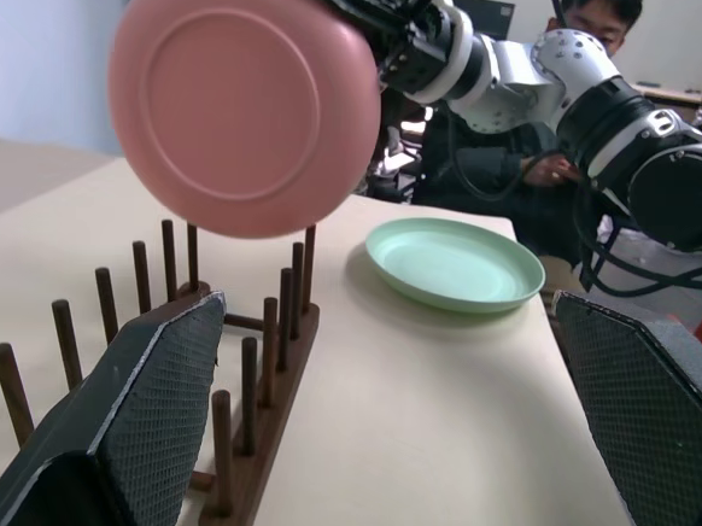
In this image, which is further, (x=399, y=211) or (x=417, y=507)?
(x=399, y=211)

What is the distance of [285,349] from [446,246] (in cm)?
32.4

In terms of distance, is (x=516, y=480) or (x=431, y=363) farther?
(x=431, y=363)

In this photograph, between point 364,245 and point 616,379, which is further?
point 364,245

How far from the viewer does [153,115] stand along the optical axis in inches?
10.40

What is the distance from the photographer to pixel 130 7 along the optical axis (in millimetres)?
253

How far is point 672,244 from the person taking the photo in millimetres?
308

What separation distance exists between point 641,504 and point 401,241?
20.26 inches

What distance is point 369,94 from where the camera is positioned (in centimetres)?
28.1

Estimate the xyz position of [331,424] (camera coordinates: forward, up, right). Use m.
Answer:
(0.315, -0.108, -0.013)

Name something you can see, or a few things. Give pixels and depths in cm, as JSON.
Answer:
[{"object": "person", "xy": [588, 22], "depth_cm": 102.8}]

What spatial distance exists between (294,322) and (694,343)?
0.959ft

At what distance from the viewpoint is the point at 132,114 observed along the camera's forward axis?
0.265m

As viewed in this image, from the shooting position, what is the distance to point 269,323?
0.293 meters

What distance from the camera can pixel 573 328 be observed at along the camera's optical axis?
95 millimetres

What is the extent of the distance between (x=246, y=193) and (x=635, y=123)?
0.267m

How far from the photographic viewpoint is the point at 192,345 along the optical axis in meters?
0.085

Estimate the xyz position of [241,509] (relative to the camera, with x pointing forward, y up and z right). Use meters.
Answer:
(0.241, -0.128, -0.056)
